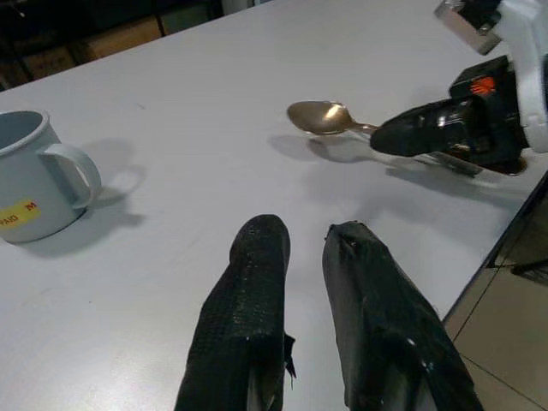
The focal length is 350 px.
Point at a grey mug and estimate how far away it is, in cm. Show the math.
Location: (50, 181)
Opposite edges: (50, 125), (50, 234)
Size in pixels = 234 - 125 = 109 px
True size ≈ 8.5 cm
Distance from the camera = focal length · true size / size in pixels = 350 · 8.5 / 109 = 27.3 cm
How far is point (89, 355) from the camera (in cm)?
20.1
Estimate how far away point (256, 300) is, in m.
0.064
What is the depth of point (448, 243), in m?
0.232
